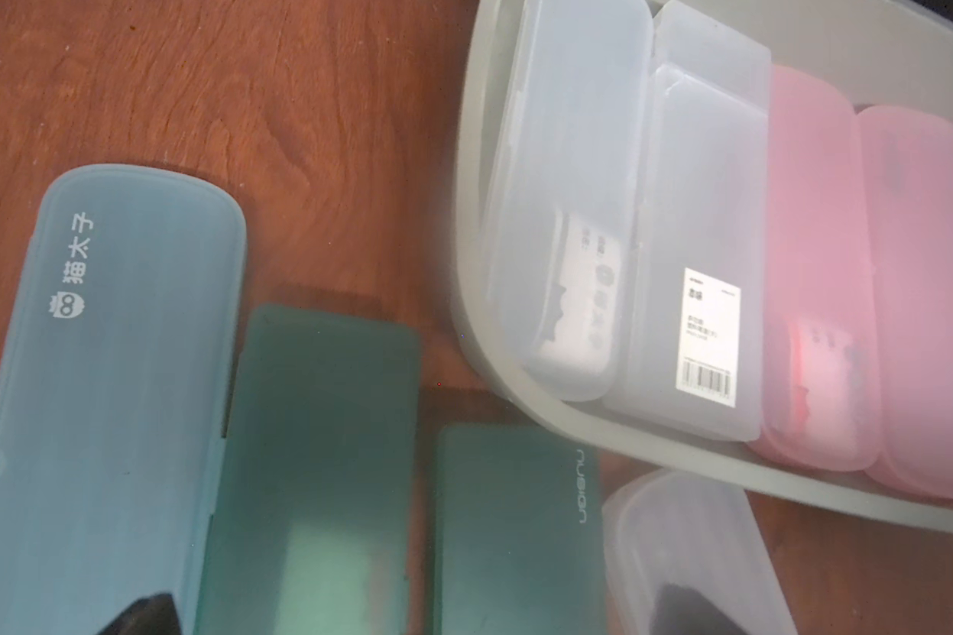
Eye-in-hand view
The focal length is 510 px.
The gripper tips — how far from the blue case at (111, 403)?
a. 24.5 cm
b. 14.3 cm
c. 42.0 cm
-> b
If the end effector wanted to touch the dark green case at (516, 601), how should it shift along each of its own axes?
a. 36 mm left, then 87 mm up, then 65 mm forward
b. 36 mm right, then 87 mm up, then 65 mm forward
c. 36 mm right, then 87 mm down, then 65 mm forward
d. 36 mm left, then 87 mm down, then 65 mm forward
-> c
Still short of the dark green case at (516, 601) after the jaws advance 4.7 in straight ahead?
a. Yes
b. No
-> b
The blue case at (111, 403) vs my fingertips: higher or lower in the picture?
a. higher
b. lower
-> a
